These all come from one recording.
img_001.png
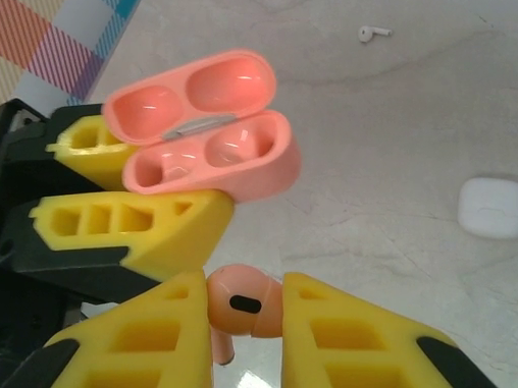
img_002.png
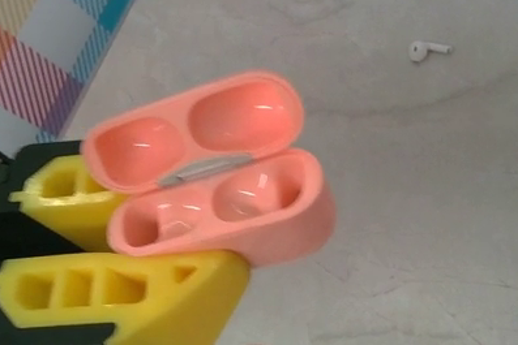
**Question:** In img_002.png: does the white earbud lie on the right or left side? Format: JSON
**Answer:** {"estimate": "right"}

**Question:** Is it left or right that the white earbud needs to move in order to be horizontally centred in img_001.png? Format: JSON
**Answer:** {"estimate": "left"}

